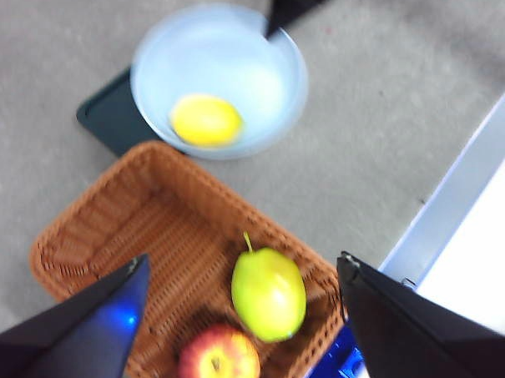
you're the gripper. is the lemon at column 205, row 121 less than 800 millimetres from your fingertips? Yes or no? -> Yes
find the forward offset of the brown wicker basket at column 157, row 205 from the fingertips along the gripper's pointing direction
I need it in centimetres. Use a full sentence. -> Along the tool axis, the brown wicker basket at column 157, row 205 sits beyond the tool tip by 32.1 centimetres.
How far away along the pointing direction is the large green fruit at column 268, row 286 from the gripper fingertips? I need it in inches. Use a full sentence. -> The gripper's remaining advance to be level with the large green fruit at column 268, row 286 is 7.3 inches.
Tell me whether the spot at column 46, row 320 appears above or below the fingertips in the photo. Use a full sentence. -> In the photo, the spot at column 46, row 320 is below the fingertips.
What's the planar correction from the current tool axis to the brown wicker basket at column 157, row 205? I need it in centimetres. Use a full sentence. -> The in-plane displacement from the gripper axis to the brown wicker basket at column 157, row 205 amounts to 10.9 centimetres to the left and 11.3 centimetres down.
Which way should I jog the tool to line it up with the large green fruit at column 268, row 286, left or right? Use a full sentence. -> Compared with the jaws, the large green fruit at column 268, row 286 is off to the right.
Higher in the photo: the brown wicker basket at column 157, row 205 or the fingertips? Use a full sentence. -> In the photo, the brown wicker basket at column 157, row 205 appears higher than the fingertips.
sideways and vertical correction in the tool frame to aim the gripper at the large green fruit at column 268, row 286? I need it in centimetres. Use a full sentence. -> The alignment correction needed for the large green fruit at column 268, row 286 in the gripper's frame is 2.3 centimetres to the right and 13.8 centimetres down.
